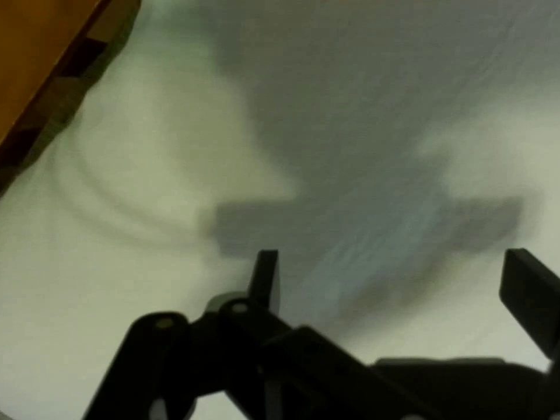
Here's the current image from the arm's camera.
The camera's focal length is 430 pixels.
Is the camera more than 4 inches away from point <553, 47>? Answer yes or no.
Answer: yes
Has point <165, 221> got more than 23 inches of space between it and the camera? Answer yes or no.
Answer: no
Estimate the distance from the camera to point <217, 209>. Measure in inches.
Answer: 9.3 inches
How long would a straight line from point <553, 47> to point <349, 98> be? Measure in inches.
Answer: 4.0 inches
